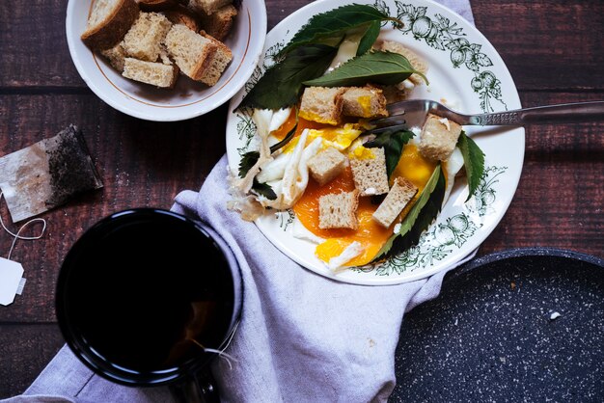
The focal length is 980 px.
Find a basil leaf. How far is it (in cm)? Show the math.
Location: (368, 71)
Opposite edges: (304, 81), (410, 65)
Span in the image = √((410 − 304)² + (81 − 65)²) = 107 px
True span ≈ 6.9 cm
Depth = focal length × true span / span in the image = 980 × 6.9 / 107 = 63.2 cm
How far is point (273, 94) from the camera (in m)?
0.631
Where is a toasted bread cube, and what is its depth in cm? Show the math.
Location: (191, 53)
Opposite edges: (172, 26), (213, 81)
Span in the image = √((213 − 172)² + (81 − 26)²) = 69 px
True span ≈ 4.3 cm
Depth = focal length × true span / span in the image = 980 × 4.3 / 69 = 61.1 cm
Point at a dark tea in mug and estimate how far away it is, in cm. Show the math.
Location: (149, 296)
Opposite edges: (60, 323), (237, 271)
Span in the image = √((237 − 60)² + (323 − 271)²) = 184 px
True span ≈ 10.5 cm
Depth = focal length × true span / span in the image = 980 × 10.5 / 184 = 55.9 cm
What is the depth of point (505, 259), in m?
0.648
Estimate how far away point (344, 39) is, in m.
0.644
